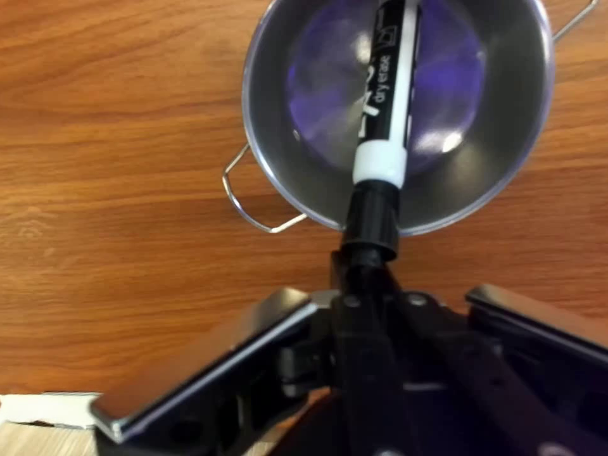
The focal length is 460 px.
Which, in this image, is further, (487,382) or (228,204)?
(228,204)

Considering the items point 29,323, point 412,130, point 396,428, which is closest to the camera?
point 396,428

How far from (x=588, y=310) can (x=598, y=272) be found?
0.020m

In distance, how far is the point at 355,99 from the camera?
219 mm

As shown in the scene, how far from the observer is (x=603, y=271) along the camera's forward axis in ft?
0.758

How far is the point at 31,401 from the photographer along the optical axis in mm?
315

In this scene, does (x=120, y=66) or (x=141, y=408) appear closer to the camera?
(x=141, y=408)

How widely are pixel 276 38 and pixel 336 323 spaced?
0.118m

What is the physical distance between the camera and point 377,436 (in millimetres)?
74

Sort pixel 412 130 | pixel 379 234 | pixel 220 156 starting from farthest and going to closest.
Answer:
pixel 220 156
pixel 412 130
pixel 379 234

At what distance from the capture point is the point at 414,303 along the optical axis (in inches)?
5.00

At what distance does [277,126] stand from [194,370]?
0.402 ft

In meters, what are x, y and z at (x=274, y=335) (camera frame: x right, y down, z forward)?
(-0.007, 0.025, 0.109)

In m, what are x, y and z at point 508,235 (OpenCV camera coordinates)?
(0.100, 0.004, 0.232)

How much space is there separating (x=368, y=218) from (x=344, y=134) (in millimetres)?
81

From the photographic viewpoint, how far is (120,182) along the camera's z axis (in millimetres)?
255

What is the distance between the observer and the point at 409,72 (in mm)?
167

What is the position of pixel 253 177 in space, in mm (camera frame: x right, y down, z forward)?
(-27, -27, 244)

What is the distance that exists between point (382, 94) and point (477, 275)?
0.395 ft

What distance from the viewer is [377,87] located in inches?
6.51

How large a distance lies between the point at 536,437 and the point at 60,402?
325mm

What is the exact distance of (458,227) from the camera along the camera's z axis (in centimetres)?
23.4

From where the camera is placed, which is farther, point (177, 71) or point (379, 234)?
point (177, 71)
